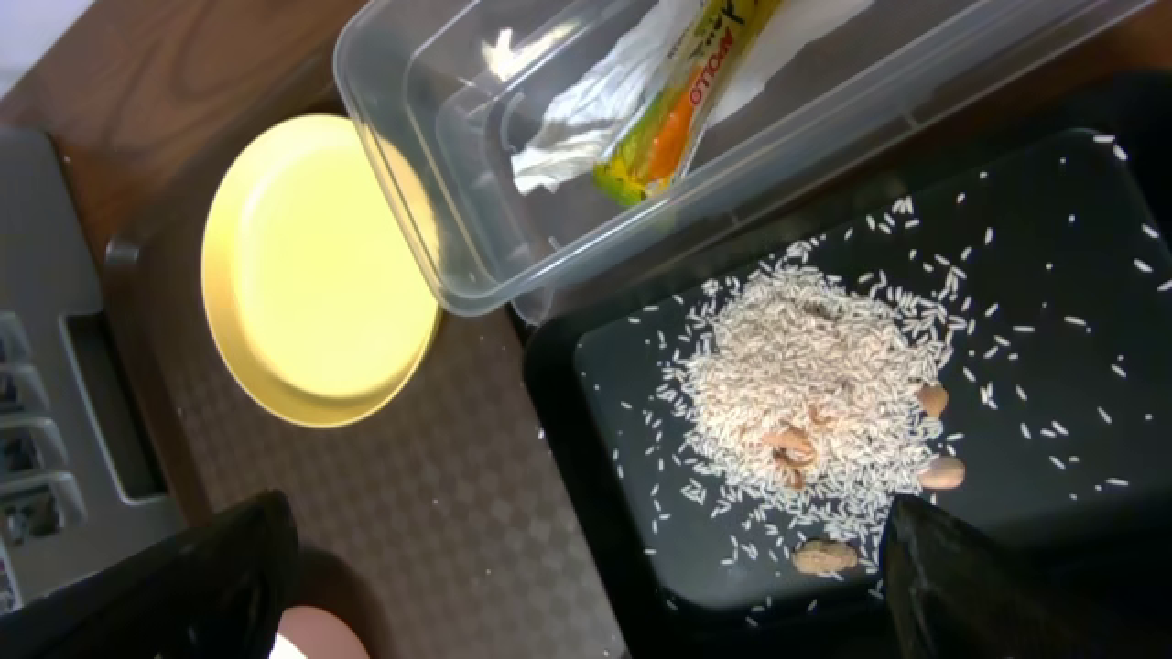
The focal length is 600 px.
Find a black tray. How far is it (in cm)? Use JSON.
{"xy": [592, 345], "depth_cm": 31.1}
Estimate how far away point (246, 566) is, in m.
0.082
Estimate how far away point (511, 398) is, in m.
0.329
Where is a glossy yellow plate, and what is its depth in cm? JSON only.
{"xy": [319, 302], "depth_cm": 37.3}
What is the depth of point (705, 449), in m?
0.292
